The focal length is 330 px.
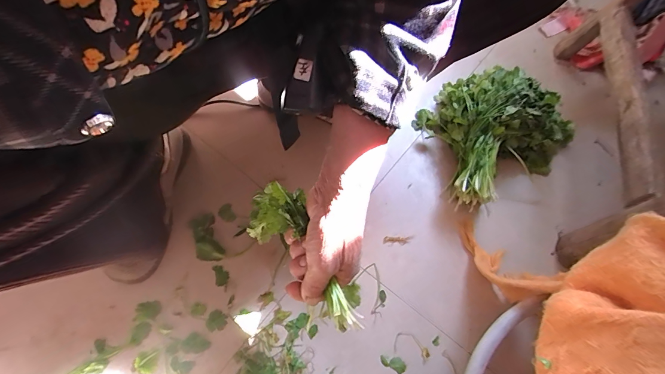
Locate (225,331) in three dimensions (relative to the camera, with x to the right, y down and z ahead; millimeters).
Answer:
(-130, 175, 406)

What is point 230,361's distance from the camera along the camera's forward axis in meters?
0.393

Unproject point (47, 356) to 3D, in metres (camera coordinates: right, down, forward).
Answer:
(-0.332, 0.198, 0.389)

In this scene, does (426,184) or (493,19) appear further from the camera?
(426,184)

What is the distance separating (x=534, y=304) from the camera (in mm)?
326

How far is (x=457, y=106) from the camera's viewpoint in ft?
1.650

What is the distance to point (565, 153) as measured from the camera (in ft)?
1.745

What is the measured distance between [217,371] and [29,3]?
391 mm

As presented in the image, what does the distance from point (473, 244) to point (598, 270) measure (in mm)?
214

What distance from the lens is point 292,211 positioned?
30.9 centimetres

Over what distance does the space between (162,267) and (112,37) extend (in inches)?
14.07

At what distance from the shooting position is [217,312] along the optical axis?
0.415 metres

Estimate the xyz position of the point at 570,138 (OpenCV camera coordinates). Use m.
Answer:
(0.365, -0.074, 0.514)

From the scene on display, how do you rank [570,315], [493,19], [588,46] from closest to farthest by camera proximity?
[570,315]
[493,19]
[588,46]

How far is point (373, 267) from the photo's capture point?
0.447m

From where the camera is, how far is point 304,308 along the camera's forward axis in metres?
0.420

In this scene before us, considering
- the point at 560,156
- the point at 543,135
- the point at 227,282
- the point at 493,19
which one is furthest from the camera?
the point at 560,156

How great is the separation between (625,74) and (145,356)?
704mm

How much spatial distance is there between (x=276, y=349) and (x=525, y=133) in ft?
1.456

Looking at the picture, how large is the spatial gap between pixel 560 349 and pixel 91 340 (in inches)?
18.66

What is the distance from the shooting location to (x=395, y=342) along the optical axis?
406mm

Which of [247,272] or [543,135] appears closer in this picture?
[247,272]

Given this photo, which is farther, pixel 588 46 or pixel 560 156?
pixel 588 46
